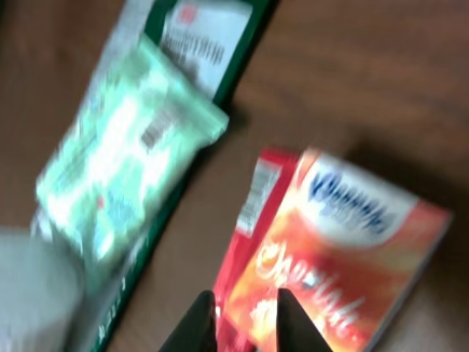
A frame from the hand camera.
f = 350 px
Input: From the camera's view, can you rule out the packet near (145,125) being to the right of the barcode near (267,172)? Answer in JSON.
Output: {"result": "yes"}
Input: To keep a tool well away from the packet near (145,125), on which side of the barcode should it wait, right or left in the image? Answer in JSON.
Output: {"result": "right"}
